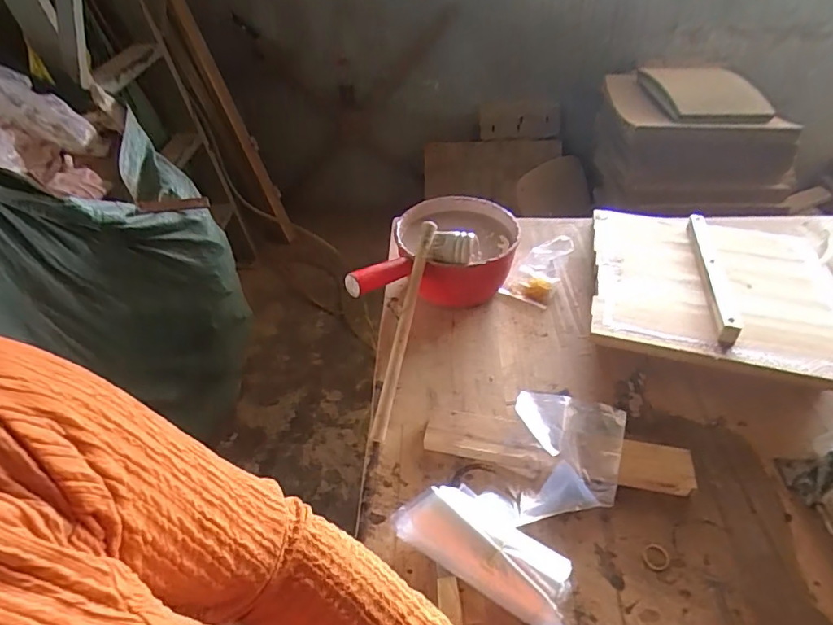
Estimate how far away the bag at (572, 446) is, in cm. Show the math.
Endpoints: (529, 391), (529, 524)
Real size ≈ 15.0 cm
Apparent size = 524 - 391 = 133 px
Focal length ≈ 500 px
Depth = focal length × real size / apparent size = 500 × 15.0 / 133 = 56.4 cm
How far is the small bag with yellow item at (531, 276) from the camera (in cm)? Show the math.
Endpoints: (563, 234), (529, 304)
Real size ≈ 12.6 cm
Apparent size = √((563 - 529)² + (304 - 234)²) = 78 px
Depth = focal length × real size / apparent size = 500 × 12.6 / 78 = 80.8 cm
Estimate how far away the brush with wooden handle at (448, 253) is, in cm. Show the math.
Endpoints: (436, 225), (377, 446)
Real size ≈ 30.0 cm
Apparent size = √((436 - 377)² + (446 - 225)²) = 229 px
Depth = focal length × real size / apparent size = 500 × 30.0 / 229 = 65.5 cm
